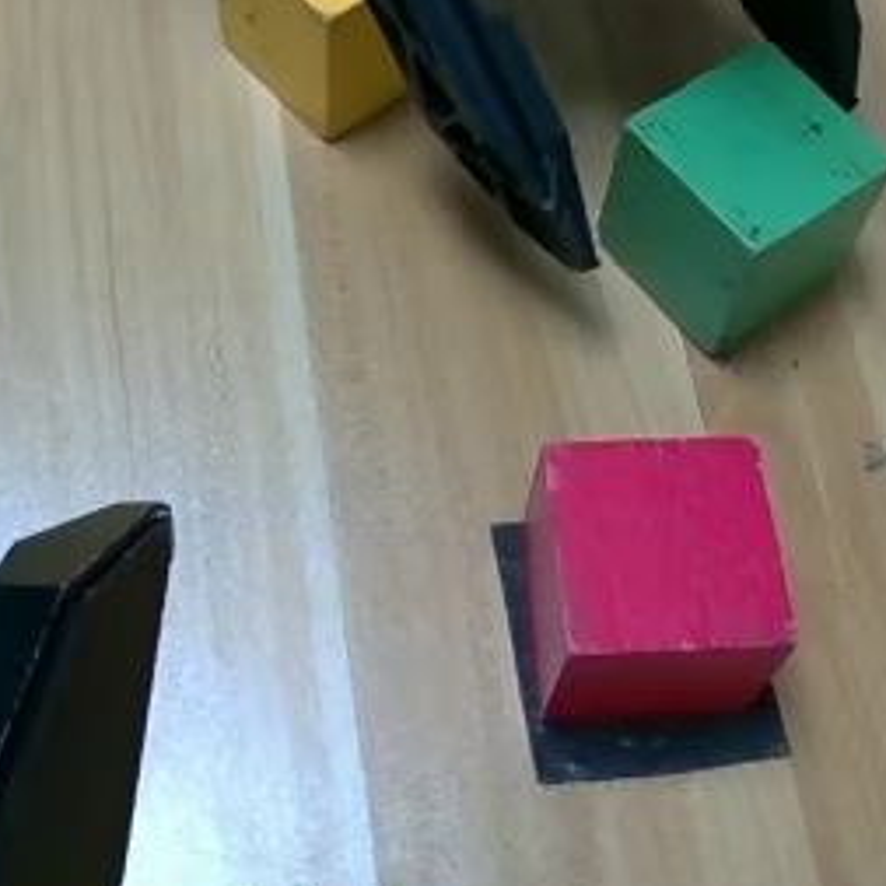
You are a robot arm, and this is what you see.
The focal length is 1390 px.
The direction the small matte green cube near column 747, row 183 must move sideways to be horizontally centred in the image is left.
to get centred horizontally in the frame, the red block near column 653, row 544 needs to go left.
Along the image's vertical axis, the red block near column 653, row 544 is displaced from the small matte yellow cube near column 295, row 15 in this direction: down.
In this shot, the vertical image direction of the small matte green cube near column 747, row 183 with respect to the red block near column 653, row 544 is up.
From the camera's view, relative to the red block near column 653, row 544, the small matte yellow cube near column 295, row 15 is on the left.
